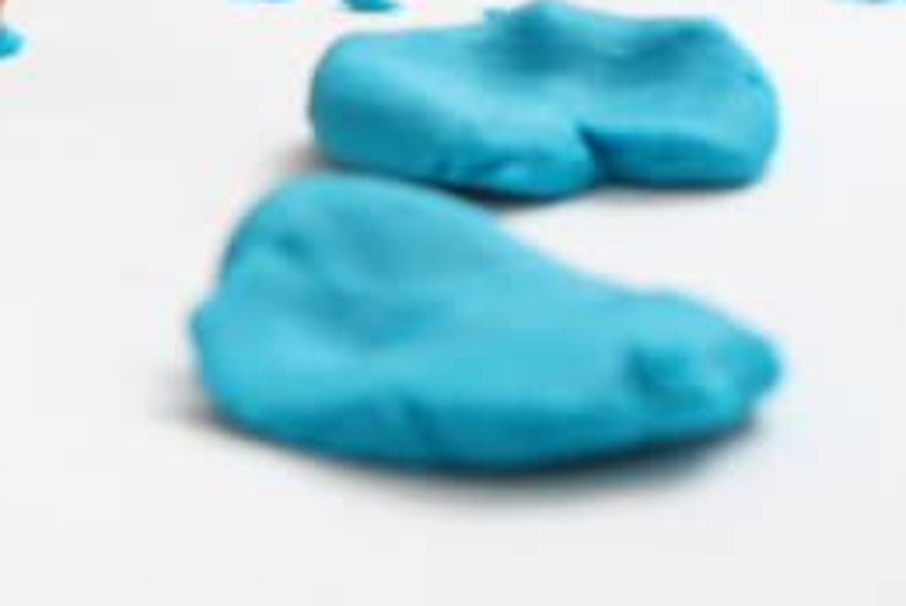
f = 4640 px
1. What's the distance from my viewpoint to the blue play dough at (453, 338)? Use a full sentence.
From the viewpoint of this photo, the blue play dough at (453, 338) is 51.8 cm away.
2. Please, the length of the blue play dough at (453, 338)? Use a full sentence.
The maximum extent of the blue play dough at (453, 338) is roughly 6.3 cm.
